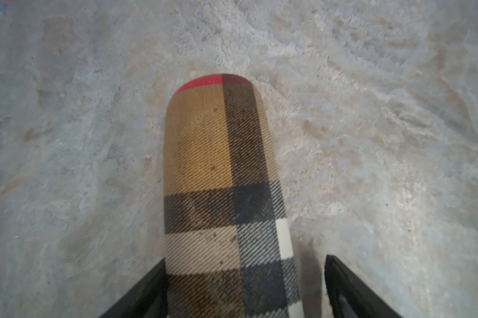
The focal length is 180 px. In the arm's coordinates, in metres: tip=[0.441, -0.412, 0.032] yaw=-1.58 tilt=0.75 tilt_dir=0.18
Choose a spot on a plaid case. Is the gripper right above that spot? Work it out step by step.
Plaid case: pixel (229, 255)
Where the gripper would land: (251, 262)
Offset right in the image ≈ -0.005 m
Offset up in the image ≈ 0.007 m
Image right, in the arm's axes = (cos(yaw), sin(yaw)) = (cos(-1.58), sin(-1.58)) = (-0.009, -1.000)
Image up, in the arm's axes = (-sin(yaw), cos(yaw)) = (1.000, -0.009)
Move = offset right · image right + offset up · image up = -0.005 · (-0.009, -1.000) + 0.007 · (1.000, -0.009) = (0.007, 0.005) m
Target = tip + move = (0.441, -0.412) + (0.007, 0.005) = (0.448, -0.407) m
Length of the move = √(0.007² + 0.005²) = 0.009 m
Lined up (within 0.02 m)? 0.009 < 0.02, so yes
